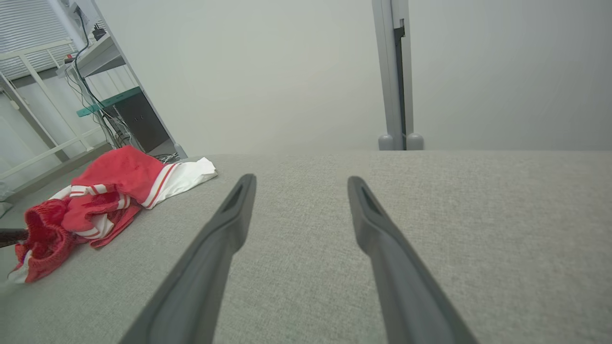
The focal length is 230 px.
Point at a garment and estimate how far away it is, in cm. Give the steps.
Location: (126, 182)
Edges: (81, 174), (118, 234)
Size in pixels = √((118 - 81)² + (234 - 174)²) = 70 px
Actual size ≈ 10.1 cm
Distance from the camera = focal length · actual size / size in pixels = 230 · 10.1 / 70 = 33.2 cm
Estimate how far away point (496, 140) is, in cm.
50.1
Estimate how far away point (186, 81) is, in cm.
84.3
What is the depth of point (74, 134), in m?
2.147
